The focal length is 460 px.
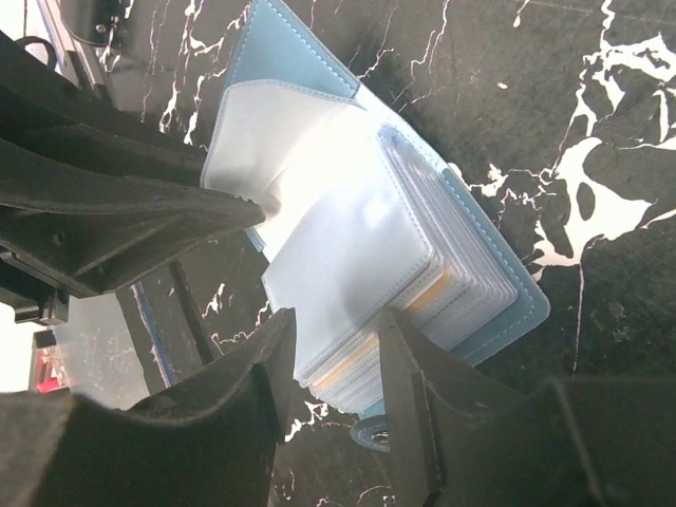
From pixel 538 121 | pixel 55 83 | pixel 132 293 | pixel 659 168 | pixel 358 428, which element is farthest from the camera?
pixel 132 293

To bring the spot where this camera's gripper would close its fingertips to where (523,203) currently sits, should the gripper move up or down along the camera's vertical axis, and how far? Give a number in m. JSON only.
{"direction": "up", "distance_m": 0.036}

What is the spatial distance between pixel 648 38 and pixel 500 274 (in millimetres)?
71

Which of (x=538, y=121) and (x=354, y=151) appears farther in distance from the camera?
(x=354, y=151)

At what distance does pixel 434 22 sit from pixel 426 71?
0.61 inches

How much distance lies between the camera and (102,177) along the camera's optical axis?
15.9 cm

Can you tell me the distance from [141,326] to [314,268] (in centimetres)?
30.2

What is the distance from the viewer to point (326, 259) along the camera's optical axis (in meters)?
0.168

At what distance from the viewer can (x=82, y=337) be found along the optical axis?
60.6 centimetres

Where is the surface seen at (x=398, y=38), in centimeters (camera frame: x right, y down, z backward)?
(2.2, -7.8, -16.6)

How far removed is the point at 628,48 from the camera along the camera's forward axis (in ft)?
0.371

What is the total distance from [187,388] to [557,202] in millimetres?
109

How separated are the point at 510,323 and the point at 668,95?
0.240ft

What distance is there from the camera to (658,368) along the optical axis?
11.6cm

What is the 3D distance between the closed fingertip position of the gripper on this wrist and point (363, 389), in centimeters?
4.4

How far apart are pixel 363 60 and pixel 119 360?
17.02 inches

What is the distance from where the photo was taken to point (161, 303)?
380 mm

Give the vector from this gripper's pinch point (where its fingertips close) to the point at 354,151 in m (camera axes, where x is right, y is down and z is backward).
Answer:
(0.006, -0.057, -0.014)

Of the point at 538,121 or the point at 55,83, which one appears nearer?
the point at 538,121

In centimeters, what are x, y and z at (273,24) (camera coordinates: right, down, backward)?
(-2.5, -8.8, -17.7)

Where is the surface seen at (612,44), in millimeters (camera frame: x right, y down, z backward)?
(70, -53, -115)

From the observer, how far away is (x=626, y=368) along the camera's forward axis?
12.1 centimetres

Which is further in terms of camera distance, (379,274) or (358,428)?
(358,428)

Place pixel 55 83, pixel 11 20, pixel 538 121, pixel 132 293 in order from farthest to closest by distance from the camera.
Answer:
1. pixel 11 20
2. pixel 132 293
3. pixel 55 83
4. pixel 538 121

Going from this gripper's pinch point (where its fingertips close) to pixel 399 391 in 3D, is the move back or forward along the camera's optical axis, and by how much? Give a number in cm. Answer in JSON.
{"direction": "back", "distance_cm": 4.7}

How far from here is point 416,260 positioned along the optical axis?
13.4cm

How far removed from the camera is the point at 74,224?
0.173 meters
